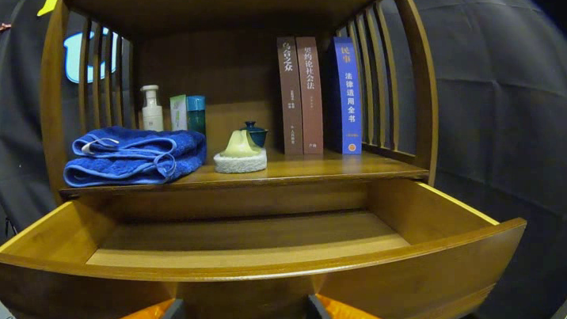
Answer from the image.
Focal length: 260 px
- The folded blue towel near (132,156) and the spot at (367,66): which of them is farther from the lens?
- Probably the spot at (367,66).
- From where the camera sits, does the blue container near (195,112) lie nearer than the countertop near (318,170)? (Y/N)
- N.
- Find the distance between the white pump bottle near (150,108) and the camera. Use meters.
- 0.486 m.
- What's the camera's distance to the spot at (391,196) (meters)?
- 0.392 m.
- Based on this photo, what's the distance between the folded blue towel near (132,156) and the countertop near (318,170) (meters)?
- Estimated: 0.242 m.
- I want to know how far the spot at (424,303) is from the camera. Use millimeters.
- I'd say 144 mm.
